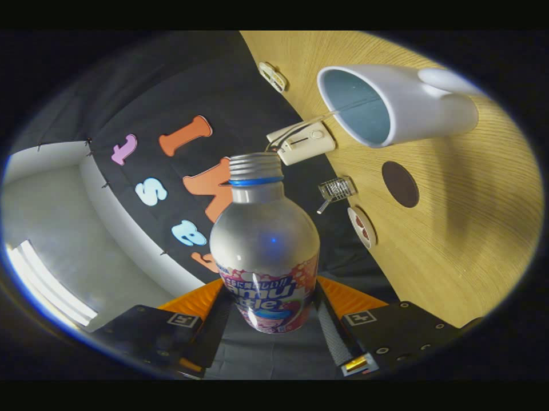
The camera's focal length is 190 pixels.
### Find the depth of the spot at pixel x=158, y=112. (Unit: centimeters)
It's roughly 62.5 cm from the lens.

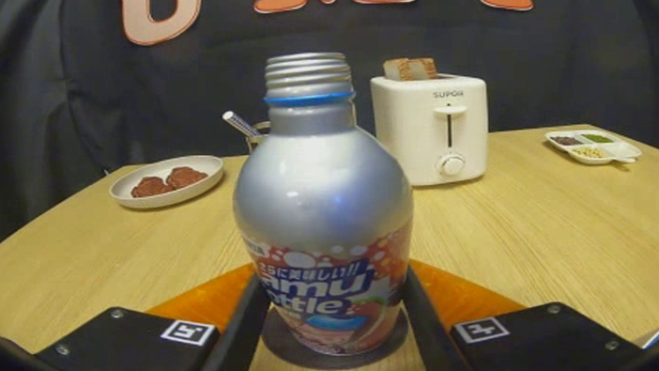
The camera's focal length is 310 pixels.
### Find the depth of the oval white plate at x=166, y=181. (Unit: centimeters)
It's roughly 39.7 cm from the lens.

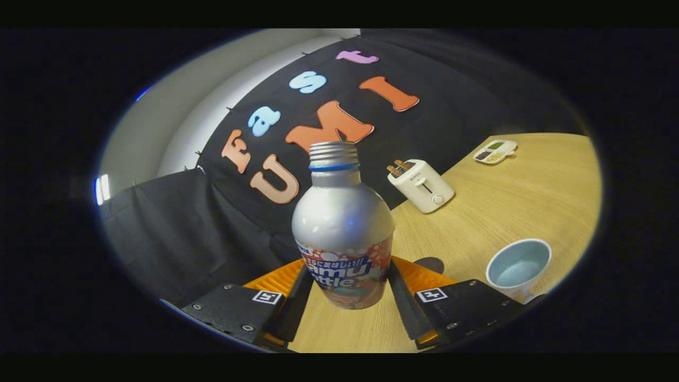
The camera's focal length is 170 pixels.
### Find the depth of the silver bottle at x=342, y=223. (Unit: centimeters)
It's roughly 8.6 cm from the lens.

